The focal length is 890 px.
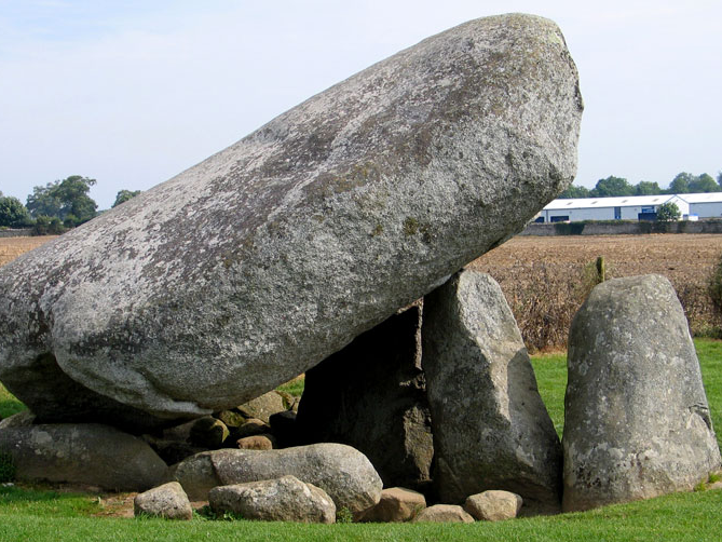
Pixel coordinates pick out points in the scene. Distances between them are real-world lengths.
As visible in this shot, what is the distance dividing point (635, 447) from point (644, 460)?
0.14 metres

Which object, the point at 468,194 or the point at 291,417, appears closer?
the point at 468,194

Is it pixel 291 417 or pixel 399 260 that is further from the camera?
pixel 291 417

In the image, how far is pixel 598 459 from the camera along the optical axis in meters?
8.26

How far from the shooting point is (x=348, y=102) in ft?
32.6

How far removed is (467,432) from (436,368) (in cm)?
81

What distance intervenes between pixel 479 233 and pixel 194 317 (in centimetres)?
290

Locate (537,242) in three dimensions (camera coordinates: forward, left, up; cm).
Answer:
(5978, -1187, 192)

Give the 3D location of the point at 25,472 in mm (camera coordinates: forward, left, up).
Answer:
(9724, 3645, -2186)

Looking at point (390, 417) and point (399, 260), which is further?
point (390, 417)

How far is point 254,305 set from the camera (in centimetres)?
823

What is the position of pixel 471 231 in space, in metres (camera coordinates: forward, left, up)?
(8.78, -1.08, 0.39)

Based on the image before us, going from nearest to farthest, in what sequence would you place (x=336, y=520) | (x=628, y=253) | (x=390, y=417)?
(x=336, y=520)
(x=390, y=417)
(x=628, y=253)

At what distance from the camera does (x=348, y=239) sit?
831 cm

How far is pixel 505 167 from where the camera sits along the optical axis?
8.56 meters

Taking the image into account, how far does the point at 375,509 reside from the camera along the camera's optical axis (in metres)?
8.58

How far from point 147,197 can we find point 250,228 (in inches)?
114

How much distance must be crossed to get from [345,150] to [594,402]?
3.47m

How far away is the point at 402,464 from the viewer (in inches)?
398

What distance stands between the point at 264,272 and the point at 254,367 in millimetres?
973

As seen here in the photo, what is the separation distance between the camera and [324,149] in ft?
30.6

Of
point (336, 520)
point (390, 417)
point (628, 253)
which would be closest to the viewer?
point (336, 520)

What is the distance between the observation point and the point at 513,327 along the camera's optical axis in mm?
9839
